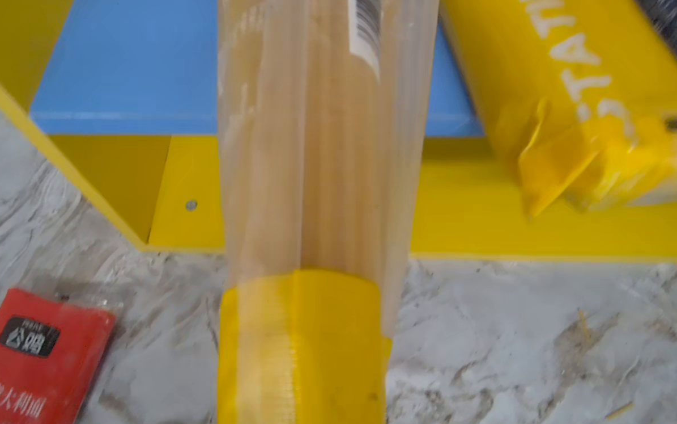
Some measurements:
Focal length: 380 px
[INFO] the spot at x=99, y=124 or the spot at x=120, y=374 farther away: spot at x=120, y=374
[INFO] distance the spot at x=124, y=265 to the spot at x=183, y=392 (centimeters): 11.5
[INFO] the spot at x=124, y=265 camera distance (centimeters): 30.3
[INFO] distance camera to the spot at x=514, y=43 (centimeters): 16.7
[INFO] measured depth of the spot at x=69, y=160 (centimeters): 21.7
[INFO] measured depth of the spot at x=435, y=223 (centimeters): 31.5
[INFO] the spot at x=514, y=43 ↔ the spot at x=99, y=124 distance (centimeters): 19.4
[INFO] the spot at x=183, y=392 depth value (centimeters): 25.3
